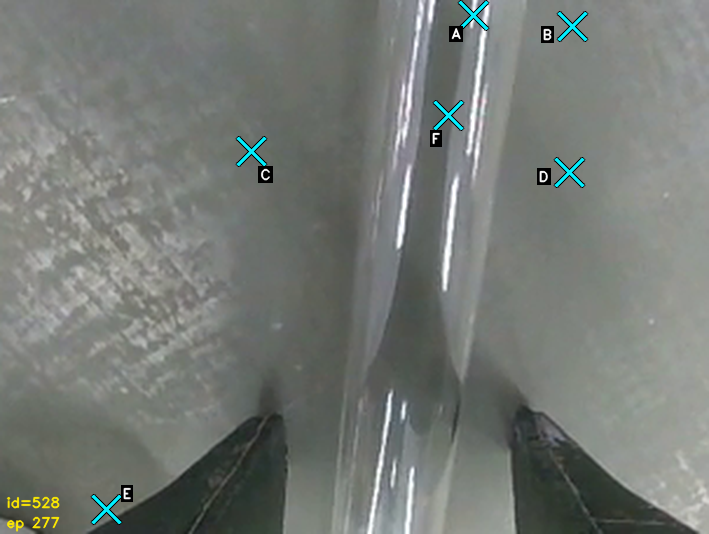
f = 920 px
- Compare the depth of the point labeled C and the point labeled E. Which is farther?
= point labeled E
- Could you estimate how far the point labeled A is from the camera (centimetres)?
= 12.2
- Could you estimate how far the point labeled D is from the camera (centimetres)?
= 13.1
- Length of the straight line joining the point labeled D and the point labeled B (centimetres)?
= 2.0
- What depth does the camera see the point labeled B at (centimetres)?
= 12.3
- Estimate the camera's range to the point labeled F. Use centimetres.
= 12.8
